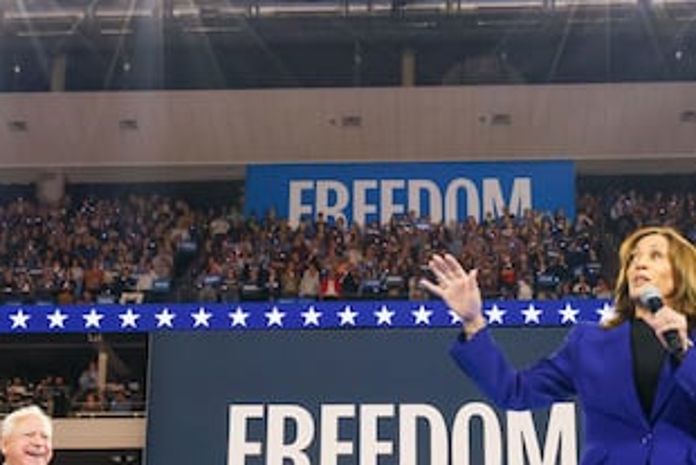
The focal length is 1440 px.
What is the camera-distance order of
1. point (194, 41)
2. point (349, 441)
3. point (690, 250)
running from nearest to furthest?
1. point (690, 250)
2. point (349, 441)
3. point (194, 41)

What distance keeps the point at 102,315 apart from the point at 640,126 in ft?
36.4

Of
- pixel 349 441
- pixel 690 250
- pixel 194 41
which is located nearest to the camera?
pixel 690 250

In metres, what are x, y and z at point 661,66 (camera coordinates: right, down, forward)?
(5.83, -3.10, 26.69)

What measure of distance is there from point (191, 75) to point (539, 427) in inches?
407

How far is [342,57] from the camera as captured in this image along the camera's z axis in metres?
27.3

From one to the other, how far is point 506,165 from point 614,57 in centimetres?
286

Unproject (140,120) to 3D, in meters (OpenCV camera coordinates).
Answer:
(-3.98, -2.15, 27.82)

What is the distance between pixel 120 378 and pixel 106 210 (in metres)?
3.97

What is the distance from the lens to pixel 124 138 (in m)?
28.2

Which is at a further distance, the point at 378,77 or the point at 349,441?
the point at 378,77

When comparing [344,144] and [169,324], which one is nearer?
[169,324]

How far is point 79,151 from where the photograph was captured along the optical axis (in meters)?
28.5

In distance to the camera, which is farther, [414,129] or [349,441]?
[414,129]

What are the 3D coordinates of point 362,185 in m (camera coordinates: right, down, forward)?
(0.28, -0.90, 27.65)

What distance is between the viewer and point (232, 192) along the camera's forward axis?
29214 mm

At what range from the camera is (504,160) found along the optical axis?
27.6 metres

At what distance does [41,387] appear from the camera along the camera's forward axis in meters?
23.3

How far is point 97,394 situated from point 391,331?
4860 millimetres

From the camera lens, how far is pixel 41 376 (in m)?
26.7

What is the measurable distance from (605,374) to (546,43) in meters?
23.8

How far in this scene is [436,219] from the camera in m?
26.9

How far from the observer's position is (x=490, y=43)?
27.0m
